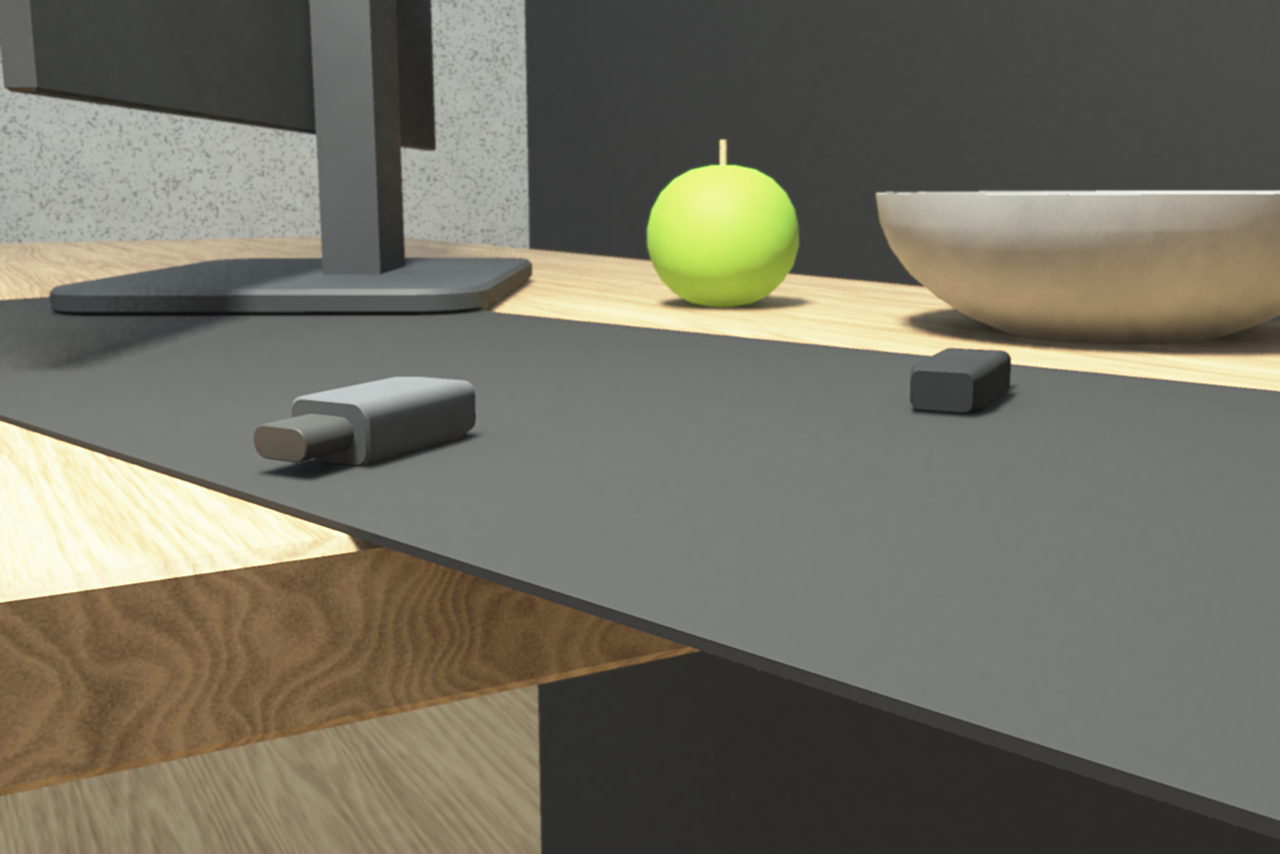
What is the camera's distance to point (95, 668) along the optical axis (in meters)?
0.17

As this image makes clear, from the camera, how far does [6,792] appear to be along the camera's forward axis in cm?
16.8

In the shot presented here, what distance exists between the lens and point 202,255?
3.107 feet

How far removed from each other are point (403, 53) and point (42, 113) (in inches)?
76.05

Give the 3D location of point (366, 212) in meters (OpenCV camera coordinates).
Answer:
(-0.117, -0.092, 0.557)

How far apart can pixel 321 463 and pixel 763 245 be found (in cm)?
30.3

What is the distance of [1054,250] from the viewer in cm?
36.9

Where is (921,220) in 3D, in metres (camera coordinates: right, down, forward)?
(0.087, -0.064, 0.399)

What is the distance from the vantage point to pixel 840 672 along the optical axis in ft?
0.42

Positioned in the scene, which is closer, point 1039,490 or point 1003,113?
point 1039,490

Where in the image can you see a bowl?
[1095, 260]

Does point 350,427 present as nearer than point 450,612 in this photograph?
No

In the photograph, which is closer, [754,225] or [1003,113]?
[754,225]

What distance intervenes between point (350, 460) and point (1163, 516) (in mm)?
131

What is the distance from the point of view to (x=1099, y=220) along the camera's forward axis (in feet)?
1.18

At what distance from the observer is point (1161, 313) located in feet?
1.24

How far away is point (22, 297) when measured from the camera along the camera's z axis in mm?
590

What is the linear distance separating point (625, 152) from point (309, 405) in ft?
3.39
